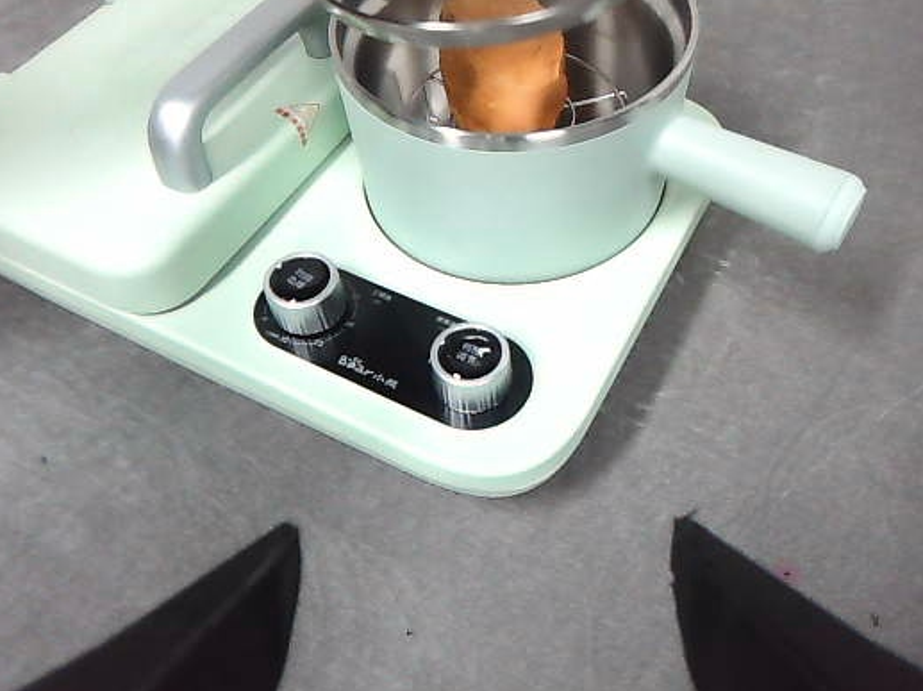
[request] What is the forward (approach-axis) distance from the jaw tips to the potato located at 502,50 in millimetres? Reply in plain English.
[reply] That'd be 251 millimeters.
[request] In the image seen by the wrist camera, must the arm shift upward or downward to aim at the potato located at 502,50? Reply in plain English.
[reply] Shift up.
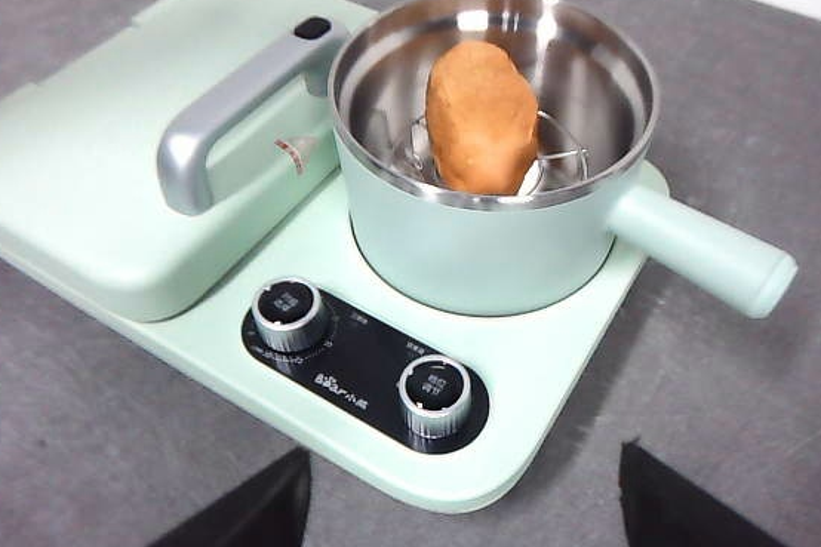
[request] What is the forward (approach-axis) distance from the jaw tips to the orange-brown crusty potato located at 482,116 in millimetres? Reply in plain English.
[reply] That'd be 215 millimeters.
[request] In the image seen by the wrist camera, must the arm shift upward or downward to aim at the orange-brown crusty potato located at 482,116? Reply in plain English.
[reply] Shift up.
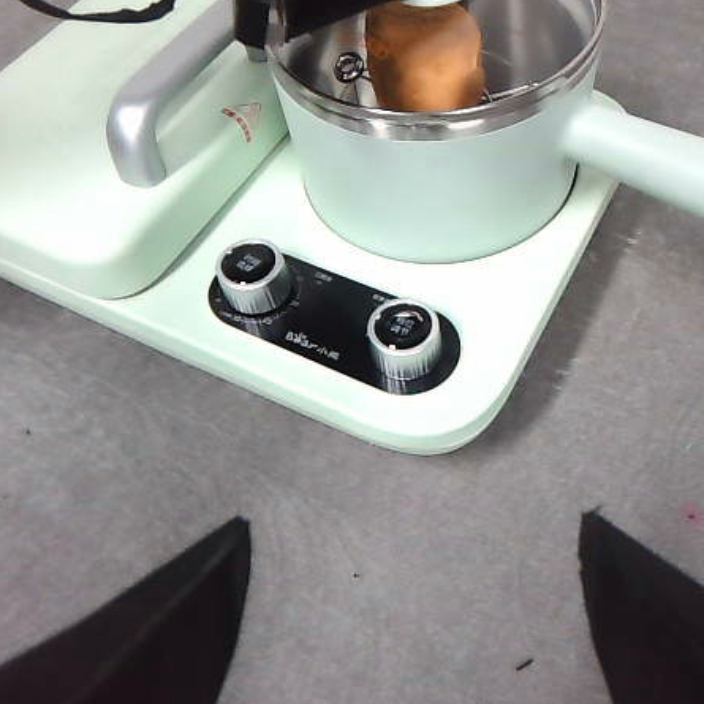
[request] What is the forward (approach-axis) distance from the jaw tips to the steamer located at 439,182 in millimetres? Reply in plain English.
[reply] That'd be 224 millimeters.
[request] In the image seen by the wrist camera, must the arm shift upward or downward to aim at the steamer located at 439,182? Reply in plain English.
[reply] Shift up.
